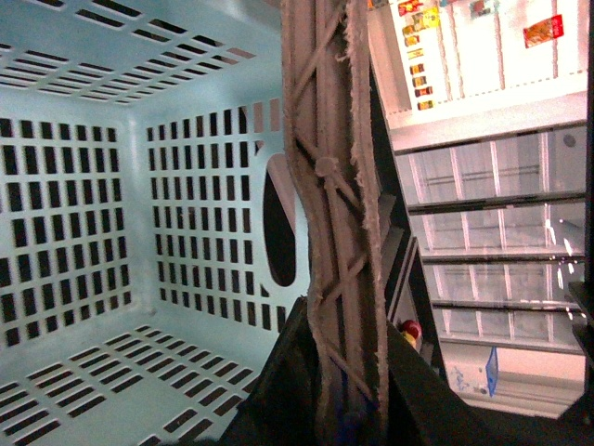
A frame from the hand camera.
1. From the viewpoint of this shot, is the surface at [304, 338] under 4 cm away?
No.
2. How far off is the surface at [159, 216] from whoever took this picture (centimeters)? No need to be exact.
34 cm.
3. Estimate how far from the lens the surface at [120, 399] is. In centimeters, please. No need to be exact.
26 cm.
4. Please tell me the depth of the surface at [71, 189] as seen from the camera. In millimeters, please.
310 mm.
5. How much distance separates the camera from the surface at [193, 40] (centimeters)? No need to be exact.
20 cm.
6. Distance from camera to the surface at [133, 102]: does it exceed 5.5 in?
Yes.
